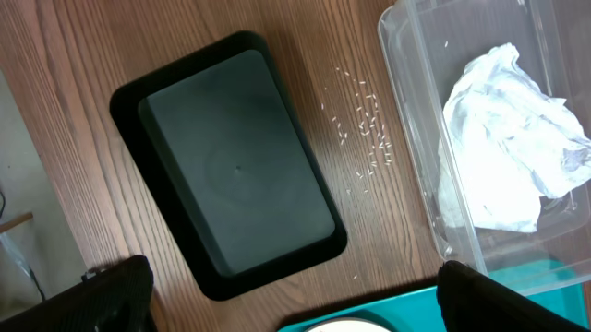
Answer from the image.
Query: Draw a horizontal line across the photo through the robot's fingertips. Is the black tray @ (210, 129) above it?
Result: Yes
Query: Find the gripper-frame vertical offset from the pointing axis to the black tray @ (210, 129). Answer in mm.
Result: Down by 48 mm
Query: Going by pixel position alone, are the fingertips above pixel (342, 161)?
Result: No
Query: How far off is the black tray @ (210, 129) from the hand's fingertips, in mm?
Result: Roughly 301 mm
